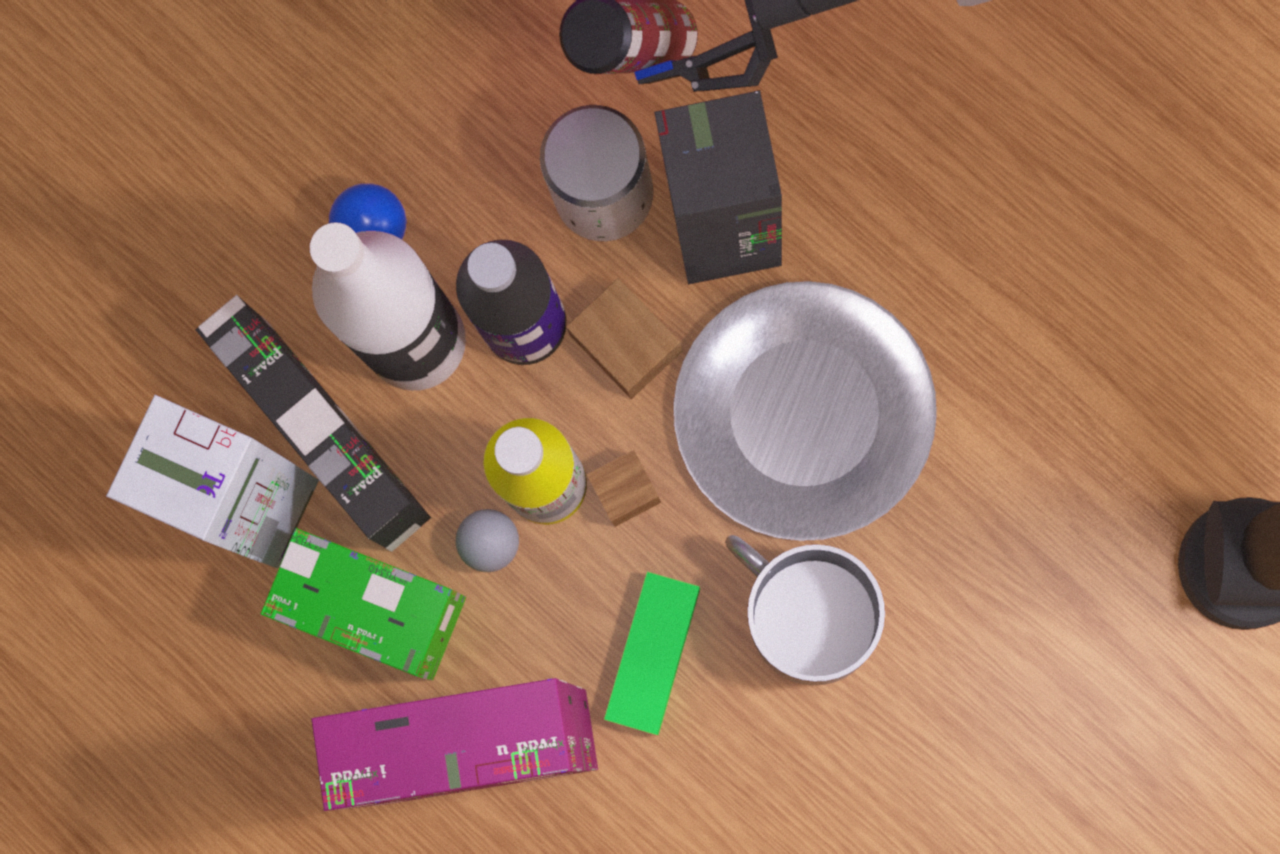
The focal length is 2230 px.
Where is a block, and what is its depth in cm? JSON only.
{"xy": [652, 653], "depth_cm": 157.9}
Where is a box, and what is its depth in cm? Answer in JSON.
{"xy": [363, 605], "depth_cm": 154.4}
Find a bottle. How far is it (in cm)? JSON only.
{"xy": [535, 471], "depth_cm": 146.9}
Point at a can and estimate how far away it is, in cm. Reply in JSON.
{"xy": [626, 34], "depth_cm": 148.3}
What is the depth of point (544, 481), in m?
1.482
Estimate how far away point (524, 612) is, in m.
1.613
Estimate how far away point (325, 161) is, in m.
1.673
